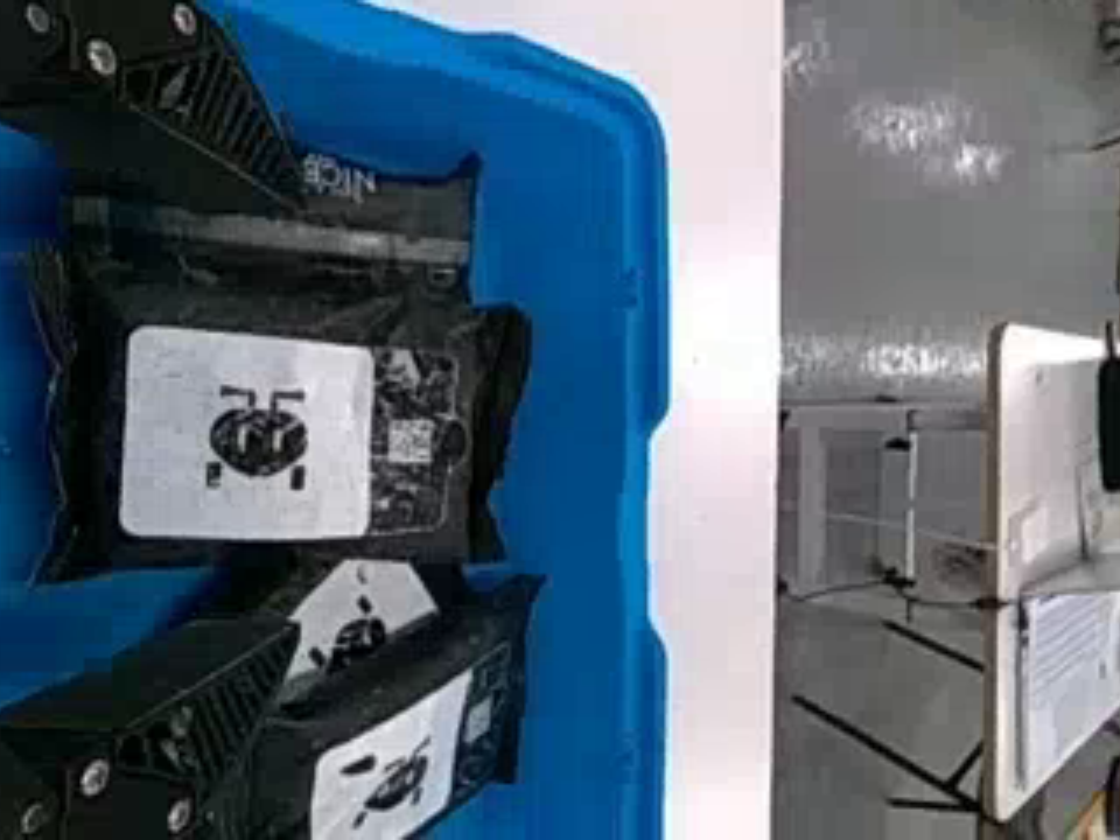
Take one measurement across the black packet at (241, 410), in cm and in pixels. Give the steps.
Real size ≈ 13.3 cm
Edge pixels: (50, 415), (515, 403)
Size in the image = √((515 - 50)² + (415 - 403)²) = 465 px
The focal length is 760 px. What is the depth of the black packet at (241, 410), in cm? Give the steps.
Distance from the camera = focal length × real size / size in the image = 760 × 13.3 / 465 = 21.7 cm
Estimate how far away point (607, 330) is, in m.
0.28
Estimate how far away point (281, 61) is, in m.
0.20
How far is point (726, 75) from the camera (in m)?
0.42
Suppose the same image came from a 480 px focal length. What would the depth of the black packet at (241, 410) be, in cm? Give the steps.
Distance from the camera = focal length × real size / size in the image = 480 × 13.3 / 465 = 13.7 cm
